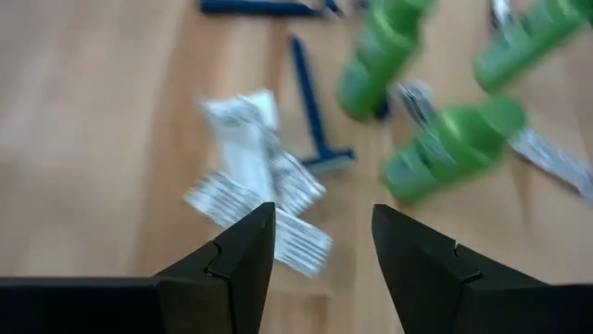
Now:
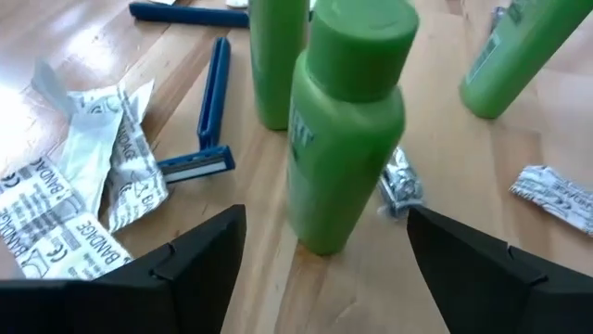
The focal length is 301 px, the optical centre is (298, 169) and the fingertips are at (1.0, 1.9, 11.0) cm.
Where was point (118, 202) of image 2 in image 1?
[282, 193]
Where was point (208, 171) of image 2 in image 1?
[338, 164]
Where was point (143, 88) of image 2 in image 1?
[263, 99]
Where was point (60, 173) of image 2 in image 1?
[231, 178]
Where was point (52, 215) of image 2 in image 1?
[245, 207]
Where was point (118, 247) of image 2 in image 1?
[302, 222]
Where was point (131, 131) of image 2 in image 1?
[267, 137]
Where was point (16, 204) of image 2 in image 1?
[213, 202]
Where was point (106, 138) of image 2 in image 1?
[252, 146]
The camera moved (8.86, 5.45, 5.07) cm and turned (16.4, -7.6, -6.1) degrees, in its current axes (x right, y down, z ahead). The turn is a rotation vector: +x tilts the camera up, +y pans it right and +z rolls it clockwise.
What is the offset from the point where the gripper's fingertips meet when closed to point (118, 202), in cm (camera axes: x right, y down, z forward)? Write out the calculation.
Same point in image 1: (282, 193)
Lens distortion: small
With the camera's turn undone = (282, 193) rotated by (-16.4, 7.6, 6.1) degrees = (315, 285)
Disparity in x = 315 − 118 = 197 px
Pixels from centre = 315 − 298 = 17 px
Depth = (focal length × move right − pixels from centre × move ahead) / disparity = (301 × 8.86 − 17 × 5.07) / 197 = (2666.86 − 86.19) / 197 = 2580.67 / 197 = 13.1 cm
Right of the camera = (x − centre x) × depth / focal length = (118 − 298) × 13.1 / 301 = -7.8 cm
Down from the camera = (y − centre y) × depth / focal length = (202 − 169) × 13.1 / 301 = 1.4 cm
Offset = (right, down, depth) − fingertips = (-7.8, 1.4, 13.1) − (1.0, 1.9, 11.0) = (-8.8, -0.5, 2.1) cm
Would the fingertips close on that exact spot? no
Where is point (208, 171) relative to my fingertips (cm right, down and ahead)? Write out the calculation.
Same point in image 1: (338, 164)
Lens distortion: small
With the camera's turn undone = (338, 164) rotated by (-16.4, 7.6, 6.1) degrees = (378, 260)
Disparity in x = 378 − 208 = 170 px
Pixels from centre = 378 − 298 = 80 px
Depth = (focal length × move right − pixels from centre × move ahead) / disparity = (301 × 8.86 − 80 × 5.07) / 170 = (2666.86 − 405.6) / 170 = 2261.26 / 170 = 13.3 cm
Right of the camera = (x − centre x) × depth / focal length = (208 − 298) × 13.3 / 301 = -4.0 cm
Down from the camera = (y − centre y) × depth / focal length = (171 − 169) × 13.3 / 301 = 0.1 cm
Offset = (right, down, depth) − fingertips = (-4.0, 0.1, 13.3) − (1.0, 1.9, 11.0) = (-5.0, -1.8, 2.3) cm
Would the fingertips close on that exact spot? no
